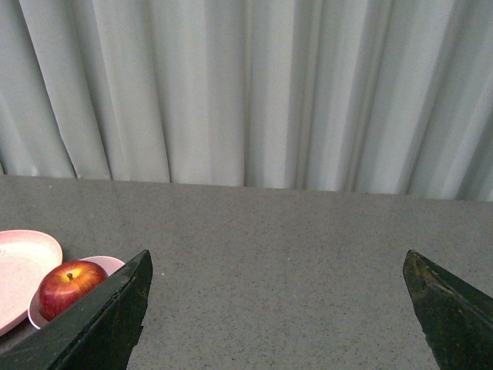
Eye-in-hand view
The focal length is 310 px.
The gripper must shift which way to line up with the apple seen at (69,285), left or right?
left

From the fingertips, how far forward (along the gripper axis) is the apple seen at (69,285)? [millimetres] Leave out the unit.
175

